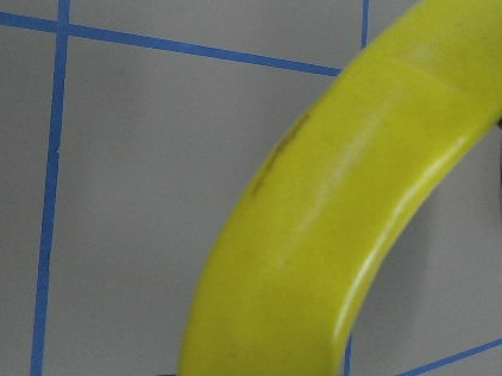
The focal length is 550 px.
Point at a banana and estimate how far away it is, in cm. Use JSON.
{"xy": [313, 226], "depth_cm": 13.3}
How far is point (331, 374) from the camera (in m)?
0.131
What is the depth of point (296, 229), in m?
0.134
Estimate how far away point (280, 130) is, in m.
0.616
